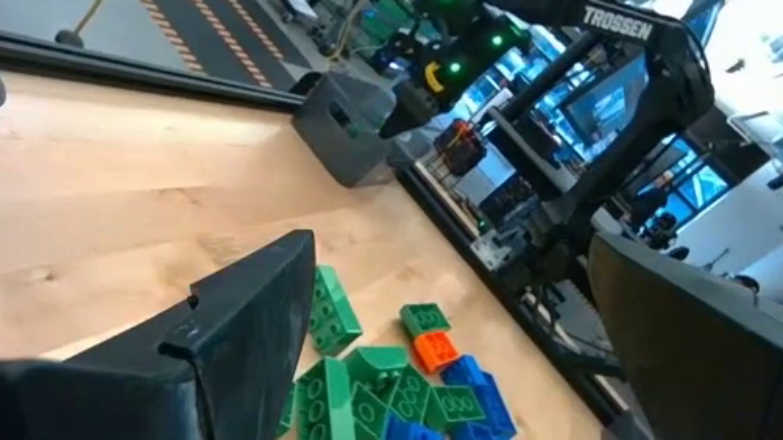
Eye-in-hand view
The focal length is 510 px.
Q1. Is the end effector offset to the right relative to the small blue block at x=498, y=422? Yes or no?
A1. no

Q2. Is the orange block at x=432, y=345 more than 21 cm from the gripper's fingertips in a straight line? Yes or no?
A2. yes

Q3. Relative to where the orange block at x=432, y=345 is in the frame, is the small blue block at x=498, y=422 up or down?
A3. down

